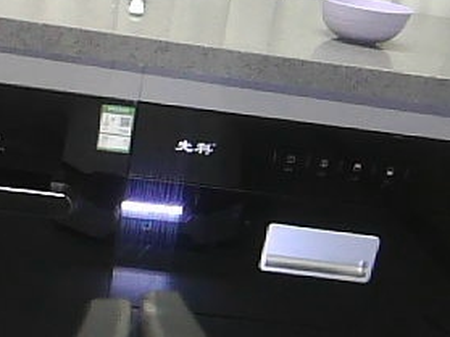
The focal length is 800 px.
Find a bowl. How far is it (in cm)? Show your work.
Position in the image: (362, 20)
Opposite edges: (322, 13), (403, 26)
Apparent size = sqrt((403 - 322)^2 + (26 - 13)^2) = 82 px
Actual size ≈ 11.5 cm
Distance = focal length * actual size / apparent size = 800 * 11.5 / 82 = 112.2 cm
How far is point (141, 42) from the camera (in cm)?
102.0
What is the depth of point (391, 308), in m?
1.186
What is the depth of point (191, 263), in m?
1.146
